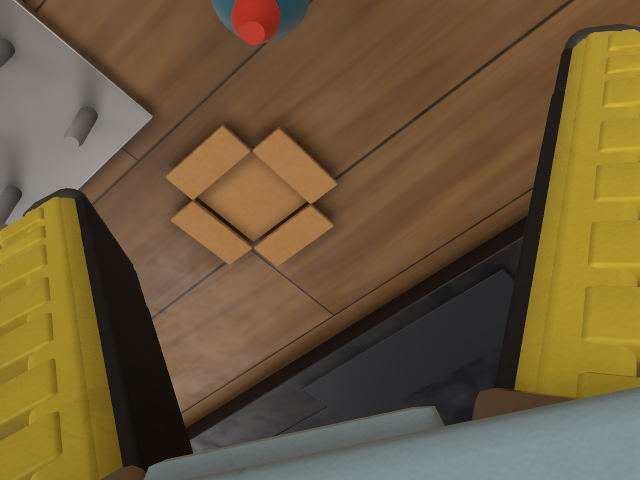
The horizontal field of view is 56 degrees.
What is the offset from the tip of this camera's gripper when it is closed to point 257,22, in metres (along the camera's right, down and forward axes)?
(-0.032, -0.093, 0.166)

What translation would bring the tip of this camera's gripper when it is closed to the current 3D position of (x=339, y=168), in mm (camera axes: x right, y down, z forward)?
(18, -51, 436)

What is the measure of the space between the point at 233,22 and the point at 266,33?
0.020 m

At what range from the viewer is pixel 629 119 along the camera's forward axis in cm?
9.1

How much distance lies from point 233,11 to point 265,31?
0.022 m

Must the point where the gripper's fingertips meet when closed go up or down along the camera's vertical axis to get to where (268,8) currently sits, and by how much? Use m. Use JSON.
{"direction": "up", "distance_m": 0.104}

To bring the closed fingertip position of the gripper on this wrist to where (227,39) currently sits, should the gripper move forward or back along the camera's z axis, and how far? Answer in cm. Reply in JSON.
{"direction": "forward", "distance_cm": 35.7}

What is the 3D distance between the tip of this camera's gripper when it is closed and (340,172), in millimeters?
442

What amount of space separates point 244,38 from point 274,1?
3.2cm

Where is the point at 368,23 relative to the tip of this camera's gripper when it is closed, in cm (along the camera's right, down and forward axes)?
(3.9, -15.9, 35.2)

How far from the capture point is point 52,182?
0.569 m

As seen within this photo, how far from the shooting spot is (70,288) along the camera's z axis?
10.6 cm

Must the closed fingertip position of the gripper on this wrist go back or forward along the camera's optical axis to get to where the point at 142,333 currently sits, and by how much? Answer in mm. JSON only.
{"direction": "back", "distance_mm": 22}

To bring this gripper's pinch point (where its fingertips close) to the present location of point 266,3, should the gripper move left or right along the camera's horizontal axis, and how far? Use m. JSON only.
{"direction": "left", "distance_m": 0.029}

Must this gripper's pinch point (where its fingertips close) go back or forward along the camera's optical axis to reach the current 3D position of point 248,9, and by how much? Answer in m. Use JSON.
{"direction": "forward", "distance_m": 0.173}

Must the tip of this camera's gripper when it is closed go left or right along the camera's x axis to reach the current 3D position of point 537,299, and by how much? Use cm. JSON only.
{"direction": "right", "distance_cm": 2.6}

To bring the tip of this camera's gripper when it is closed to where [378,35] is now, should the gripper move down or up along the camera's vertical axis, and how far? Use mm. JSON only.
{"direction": "up", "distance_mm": 152}

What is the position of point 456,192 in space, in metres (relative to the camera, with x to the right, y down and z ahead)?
(0.134, -0.047, 0.596)

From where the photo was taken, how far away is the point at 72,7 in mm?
478

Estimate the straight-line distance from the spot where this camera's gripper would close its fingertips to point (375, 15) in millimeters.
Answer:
387
